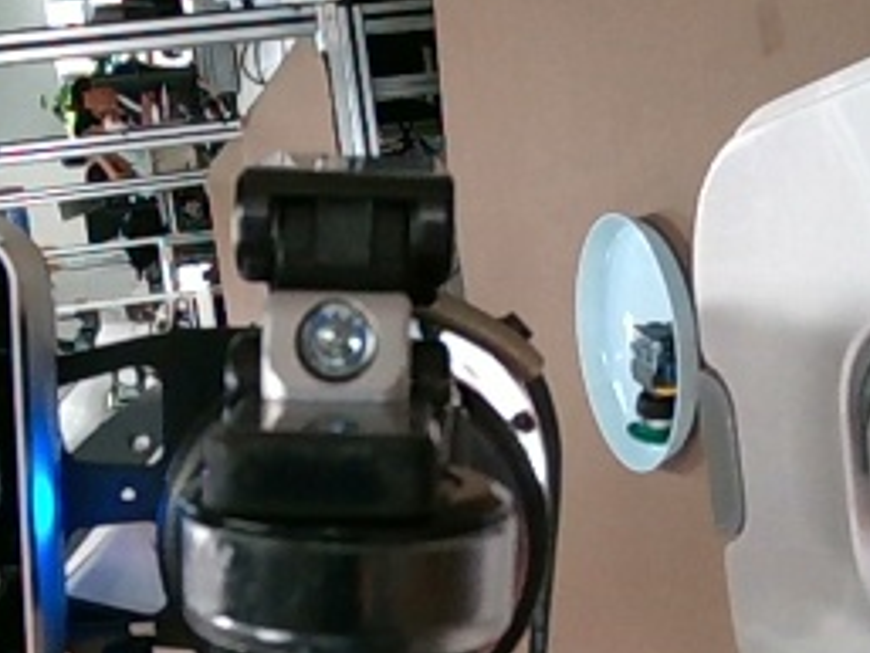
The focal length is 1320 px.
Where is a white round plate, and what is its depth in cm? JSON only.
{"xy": [634, 279], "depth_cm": 90.4}
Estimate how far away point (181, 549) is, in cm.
14.8
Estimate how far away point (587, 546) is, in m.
1.132
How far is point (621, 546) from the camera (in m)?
1.048
